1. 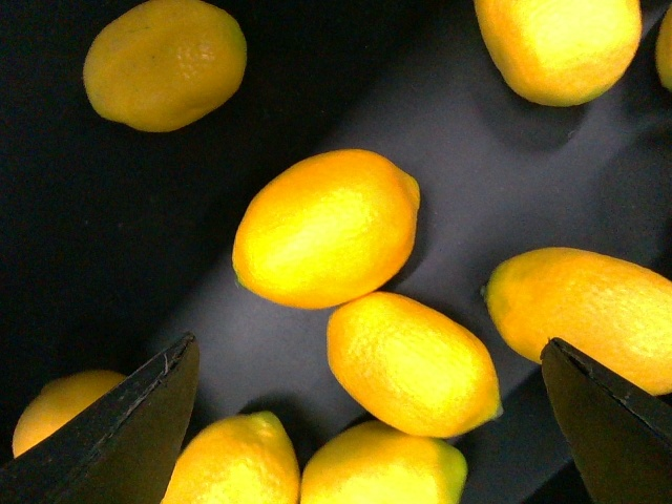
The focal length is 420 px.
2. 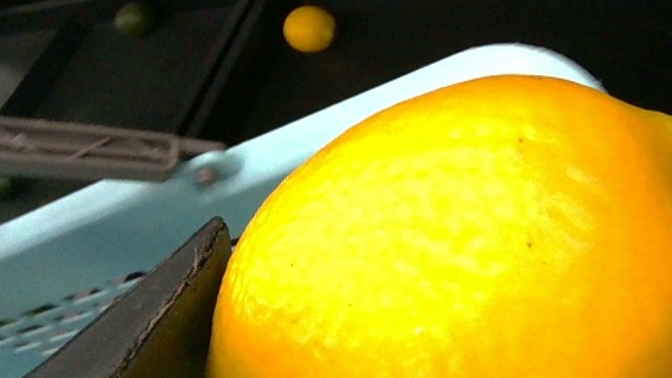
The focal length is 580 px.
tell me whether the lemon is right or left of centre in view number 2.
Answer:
Right.
